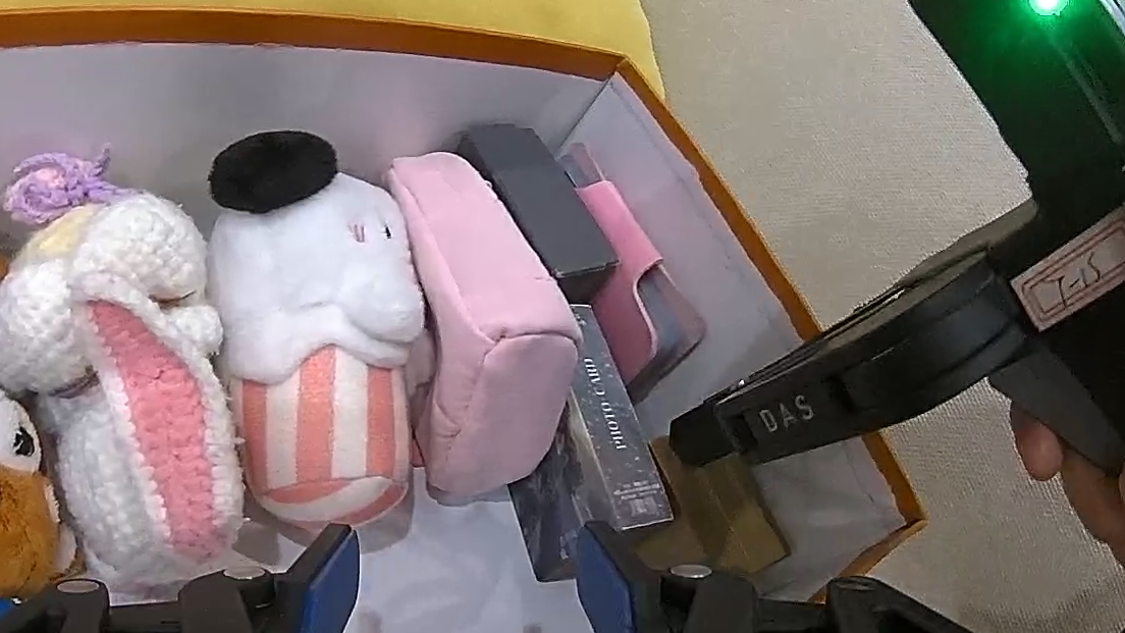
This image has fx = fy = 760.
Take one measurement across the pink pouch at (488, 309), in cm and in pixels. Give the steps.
Actual size ≈ 10.9 cm
Endpoints: (472, 168), (509, 482)
Size in the image = sqrt((509 - 472)^2 + (482 - 168)^2) = 316 px
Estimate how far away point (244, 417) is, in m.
0.216
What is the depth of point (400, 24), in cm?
24.0
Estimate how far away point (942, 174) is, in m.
0.360
